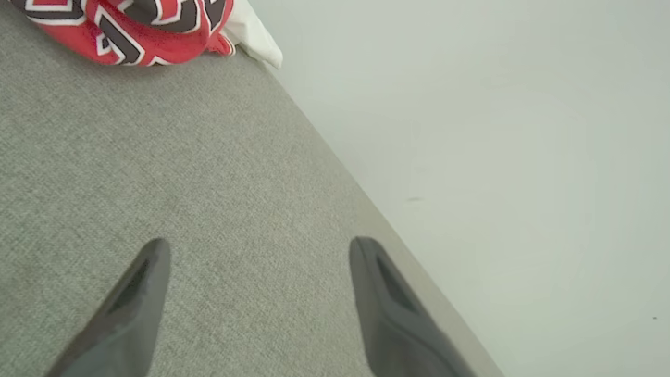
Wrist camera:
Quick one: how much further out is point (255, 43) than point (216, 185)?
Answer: Close to 0.135m.
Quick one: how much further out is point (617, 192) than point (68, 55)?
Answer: Close to 0.456m.
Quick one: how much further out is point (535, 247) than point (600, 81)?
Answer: Close to 0.108m.
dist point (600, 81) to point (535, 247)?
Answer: Straight line: 0.236m.
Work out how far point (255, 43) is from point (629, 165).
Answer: Somewhere around 0.510m.
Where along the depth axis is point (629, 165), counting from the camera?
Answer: 0.639m or so.
